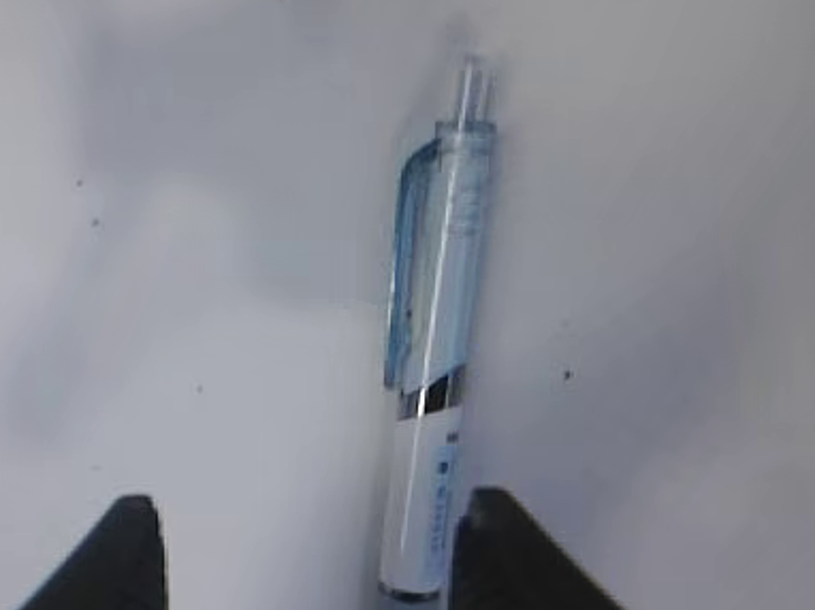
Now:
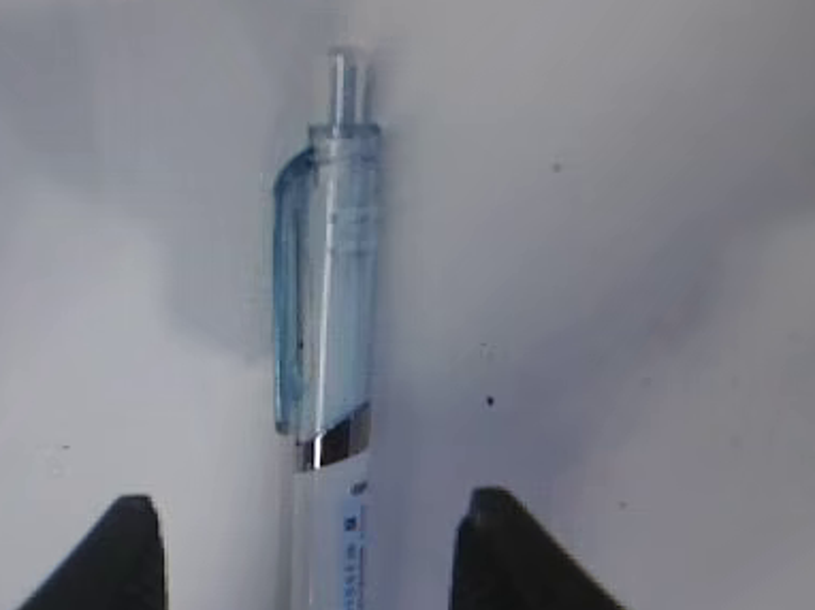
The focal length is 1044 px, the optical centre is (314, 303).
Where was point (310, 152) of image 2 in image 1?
[436, 143]
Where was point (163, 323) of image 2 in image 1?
[290, 281]
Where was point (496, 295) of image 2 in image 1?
[583, 279]
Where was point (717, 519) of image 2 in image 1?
[765, 494]
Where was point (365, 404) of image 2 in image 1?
[463, 364]
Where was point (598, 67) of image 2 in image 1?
[689, 88]
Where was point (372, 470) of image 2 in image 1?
[464, 422]
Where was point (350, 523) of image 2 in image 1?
[443, 467]
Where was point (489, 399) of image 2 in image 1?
[567, 373]
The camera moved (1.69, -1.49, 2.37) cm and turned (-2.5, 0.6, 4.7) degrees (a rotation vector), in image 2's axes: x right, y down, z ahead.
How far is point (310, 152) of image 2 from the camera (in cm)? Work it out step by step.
Match in image 1: (436, 143)
Lens distortion: small
Corrected for the turn = (436, 143) rotated by (2.5, -0.6, -4.7) degrees = (410, 87)
Disparity in x = 410 - 310 = 100 px
Pixels from centre = 410 - 314 = 96 px
Depth = (focal length × move right - pixels from centre × move ahead) / disparity = (1044 × 1.69 - 96 × 2.37) / 100 = (1764.36 - 227.52) / 100 = 1536.84 / 100 = 15.4 cm
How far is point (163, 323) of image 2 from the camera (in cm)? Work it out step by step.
Match in image 1: (290, 281)
Lens distortion: small
Corrected for the turn = (290, 281) rotated by (2.5, -0.6, -4.7) degrees = (275, 238)
Disparity in x = 275 - 163 = 112 px
Pixels from centre = 275 - 314 = -39 px
Depth = (focal length × move right - pixels from centre × move ahead) / disparity = (1044 × 1.69 - (-39) × 2.37) / 112 = (1764.36 - (-92.43)) / 112 = 1856.79 / 112 = 16.6 cm
